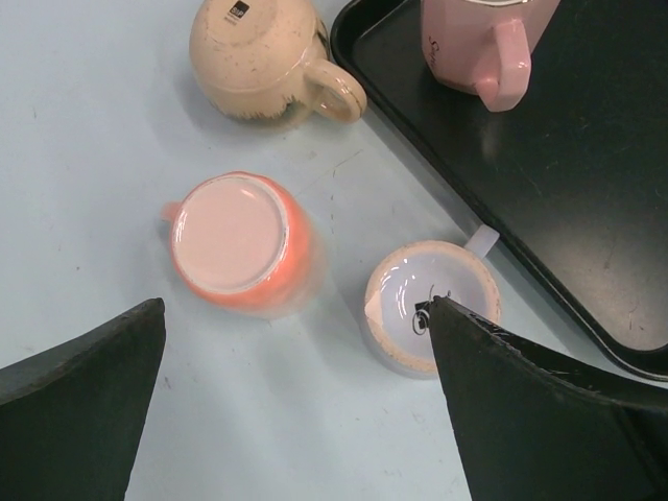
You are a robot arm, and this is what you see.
> Does the part of the tray @ (598, 171) fall inside the left half of the frame?
no
> Is the part of the tray @ (598, 171) lost if only the left half of the frame is kept?
yes
